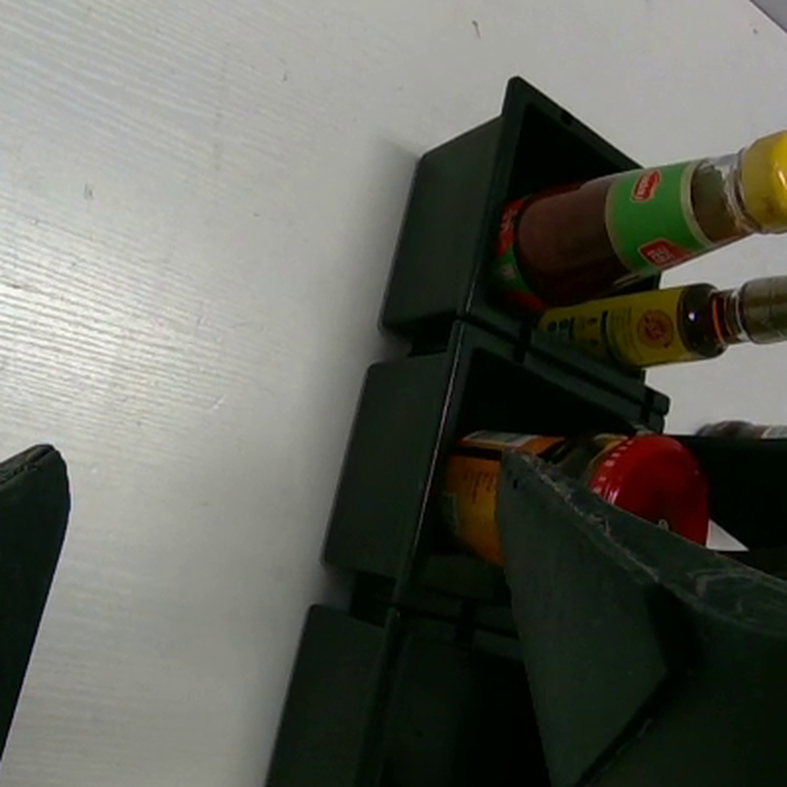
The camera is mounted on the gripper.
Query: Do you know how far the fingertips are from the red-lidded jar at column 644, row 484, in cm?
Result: Around 17.9 cm.
